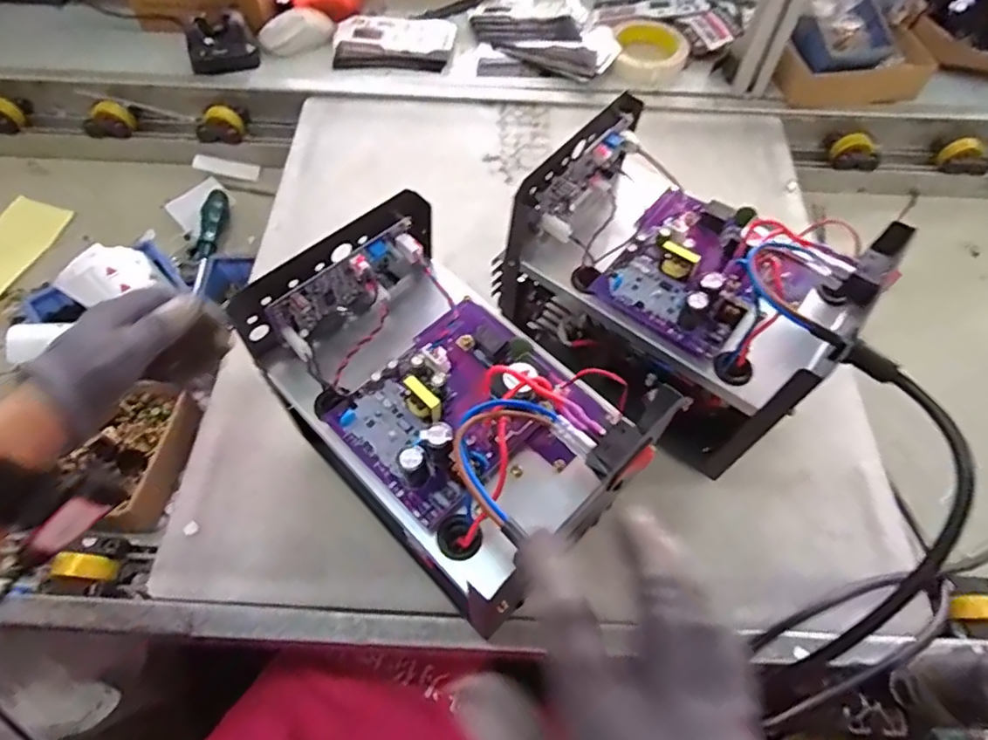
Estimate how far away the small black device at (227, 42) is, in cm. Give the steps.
Opposite edges: (189, 58), (256, 44)
Real span ≈ 9.0 cm
Apparent span = √((256 − 189)² + (58 − 44)²) = 68 px
Focal length ≈ 570 px
Distance from the camera = focal length × real span / apparent span = 570 × 9.0 / 68 = 75.4 cm
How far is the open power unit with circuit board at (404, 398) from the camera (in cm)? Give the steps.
Opposite edges: (311, 245), (593, 527)
Real span ≈ 25.5 cm
Apparent span = √((593 − 311)² + (527 − 245)²) = 399 px
Distance from the camera = focal length × real span / apparent span = 570 × 25.5 / 399 = 36.4 cm
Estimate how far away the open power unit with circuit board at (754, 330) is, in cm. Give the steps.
Opposite edges: (529, 172), (835, 368)
Real span ≈ 29.6 cm
Apparent span = √((835 − 529)² + (368 − 172)²) = 363 px
Distance from the camera = focal length × real span / apparent span = 570 × 29.6 / 363 = 46.5 cm
